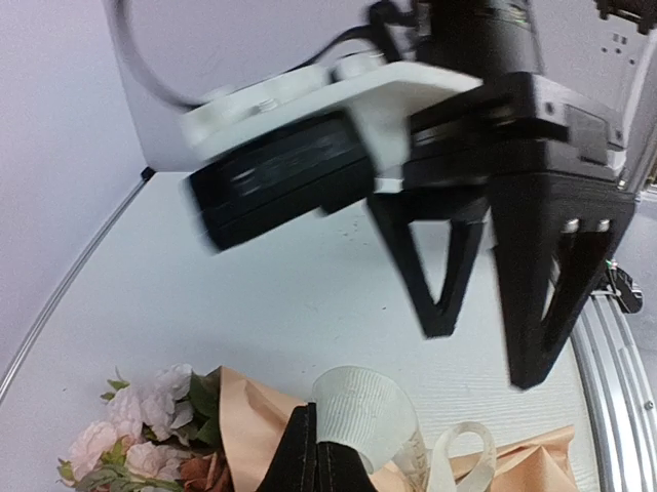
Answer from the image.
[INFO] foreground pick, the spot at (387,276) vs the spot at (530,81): spot at (530,81)
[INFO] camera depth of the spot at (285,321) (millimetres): 394
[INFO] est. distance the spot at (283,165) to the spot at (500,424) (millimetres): 339
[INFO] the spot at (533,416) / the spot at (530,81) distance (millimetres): 349
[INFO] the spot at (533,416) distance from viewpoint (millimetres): 283
